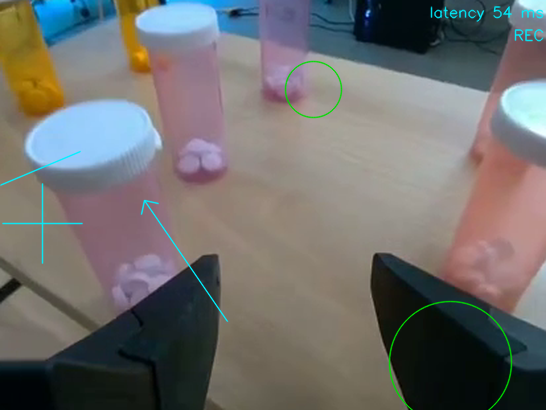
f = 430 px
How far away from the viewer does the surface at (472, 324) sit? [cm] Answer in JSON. {"result_cm": 6.9}
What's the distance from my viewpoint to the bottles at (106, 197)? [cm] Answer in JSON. {"result_cm": 9.0}
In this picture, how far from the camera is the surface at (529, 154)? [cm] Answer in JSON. {"result_cm": 8.7}
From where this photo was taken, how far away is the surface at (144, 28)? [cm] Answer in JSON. {"result_cm": 13.1}
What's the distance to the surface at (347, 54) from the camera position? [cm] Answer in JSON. {"result_cm": 242.5}
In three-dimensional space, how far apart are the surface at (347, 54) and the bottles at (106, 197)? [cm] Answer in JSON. {"result_cm": 252.7}
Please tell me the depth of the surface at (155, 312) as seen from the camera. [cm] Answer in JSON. {"result_cm": 7.3}
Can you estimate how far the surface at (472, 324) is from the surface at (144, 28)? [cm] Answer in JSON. {"result_cm": 12.0}
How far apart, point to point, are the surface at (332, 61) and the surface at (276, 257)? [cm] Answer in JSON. {"result_cm": 14.8}
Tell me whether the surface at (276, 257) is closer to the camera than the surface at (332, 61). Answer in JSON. {"result": true}
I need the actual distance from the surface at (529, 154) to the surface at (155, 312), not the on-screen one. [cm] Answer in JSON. {"result_cm": 7.9}
